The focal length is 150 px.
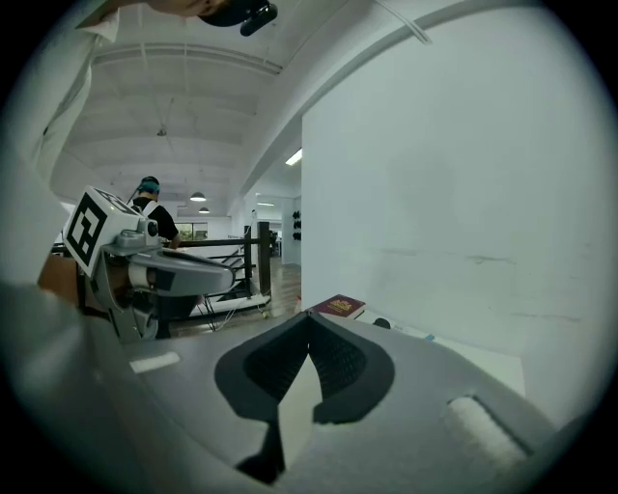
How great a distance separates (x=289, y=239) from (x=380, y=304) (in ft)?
14.289

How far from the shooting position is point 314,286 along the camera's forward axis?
3.087ft

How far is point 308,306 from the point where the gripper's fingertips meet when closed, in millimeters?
980

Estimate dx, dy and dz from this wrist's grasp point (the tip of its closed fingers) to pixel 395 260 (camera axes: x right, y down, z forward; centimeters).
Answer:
(33.4, 0.9, 40.0)

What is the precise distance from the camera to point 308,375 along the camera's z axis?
0.285 meters

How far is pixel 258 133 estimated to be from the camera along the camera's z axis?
1.873 meters

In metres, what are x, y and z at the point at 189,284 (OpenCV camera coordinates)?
(-0.110, 0.037, 0.109)

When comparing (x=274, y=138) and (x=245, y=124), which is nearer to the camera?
(x=274, y=138)

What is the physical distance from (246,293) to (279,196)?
3.301 m

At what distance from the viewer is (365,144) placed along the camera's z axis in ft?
1.908

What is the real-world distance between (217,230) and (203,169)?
2048 mm

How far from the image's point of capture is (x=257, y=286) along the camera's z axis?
2.437 metres

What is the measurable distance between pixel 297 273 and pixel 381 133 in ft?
11.632

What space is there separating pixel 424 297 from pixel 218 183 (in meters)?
5.532

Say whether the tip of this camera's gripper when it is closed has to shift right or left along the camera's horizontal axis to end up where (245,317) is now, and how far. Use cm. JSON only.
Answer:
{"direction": "left", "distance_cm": 84.4}

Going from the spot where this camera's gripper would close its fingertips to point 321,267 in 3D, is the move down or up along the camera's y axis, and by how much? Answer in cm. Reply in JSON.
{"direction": "down", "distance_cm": 9.5}

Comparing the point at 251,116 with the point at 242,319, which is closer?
the point at 242,319

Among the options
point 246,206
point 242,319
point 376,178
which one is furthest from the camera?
point 246,206

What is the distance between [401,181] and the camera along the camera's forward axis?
0.472 metres

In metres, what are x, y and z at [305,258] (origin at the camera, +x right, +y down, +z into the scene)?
(-0.028, 0.102, 1.020)

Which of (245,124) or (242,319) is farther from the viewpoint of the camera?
(245,124)

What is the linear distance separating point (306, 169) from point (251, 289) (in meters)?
2.100

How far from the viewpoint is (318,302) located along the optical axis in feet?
2.974

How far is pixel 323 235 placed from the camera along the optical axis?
852 millimetres

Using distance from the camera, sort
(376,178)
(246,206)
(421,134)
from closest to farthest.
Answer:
(421,134)
(376,178)
(246,206)

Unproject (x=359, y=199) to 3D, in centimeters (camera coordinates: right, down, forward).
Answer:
(23.0, -20.5, 63.5)

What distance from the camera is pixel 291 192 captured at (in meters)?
4.550
